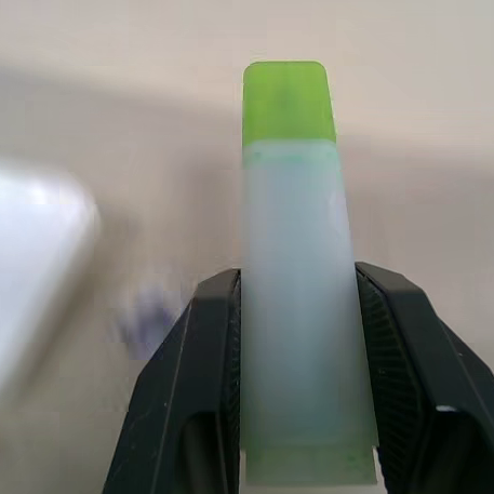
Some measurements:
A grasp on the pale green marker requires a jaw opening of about 0.023 m.
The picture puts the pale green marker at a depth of 0.074 m.
